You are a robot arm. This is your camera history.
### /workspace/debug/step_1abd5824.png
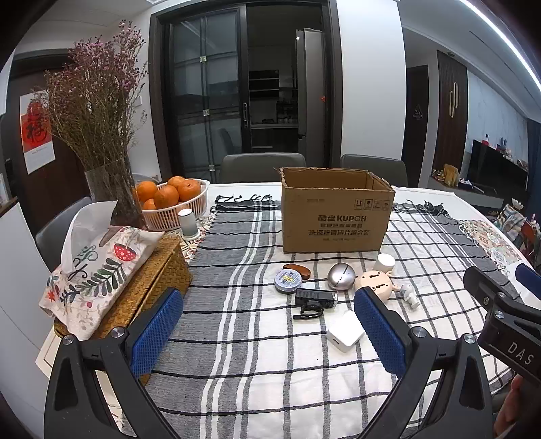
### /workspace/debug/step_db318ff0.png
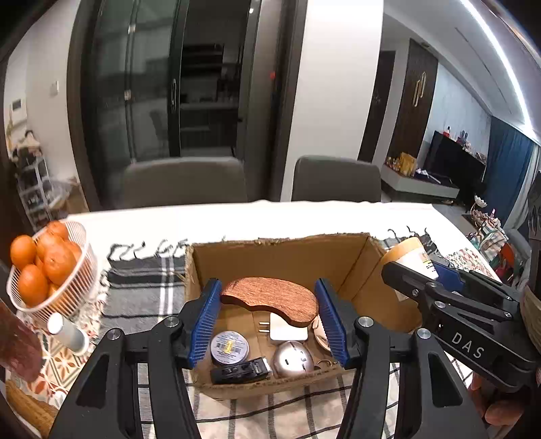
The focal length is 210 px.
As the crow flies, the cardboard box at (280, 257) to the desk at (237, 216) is 29.4 centimeters.
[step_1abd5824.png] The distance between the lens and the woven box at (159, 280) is 27.2 centimeters.
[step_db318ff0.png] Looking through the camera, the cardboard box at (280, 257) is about 24.6 centimeters away.
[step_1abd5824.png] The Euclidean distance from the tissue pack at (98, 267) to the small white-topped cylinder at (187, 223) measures 28.7 centimeters.
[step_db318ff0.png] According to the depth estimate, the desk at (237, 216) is 51.7 centimeters from the camera.
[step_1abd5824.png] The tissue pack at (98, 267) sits 20.9 centimeters from the camera.
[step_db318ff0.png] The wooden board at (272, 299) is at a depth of 10.8 centimeters.
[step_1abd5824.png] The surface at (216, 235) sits 51.7 centimeters from the camera.
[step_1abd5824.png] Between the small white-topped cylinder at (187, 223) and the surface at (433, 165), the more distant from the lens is the surface at (433, 165).
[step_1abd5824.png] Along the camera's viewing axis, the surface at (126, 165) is 37.5 centimeters out.
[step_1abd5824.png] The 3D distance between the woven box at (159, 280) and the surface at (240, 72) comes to 165.5 centimeters.
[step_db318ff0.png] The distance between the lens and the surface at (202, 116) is 269.9 centimeters.
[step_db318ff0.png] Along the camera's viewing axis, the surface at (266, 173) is 164.9 centimeters out.
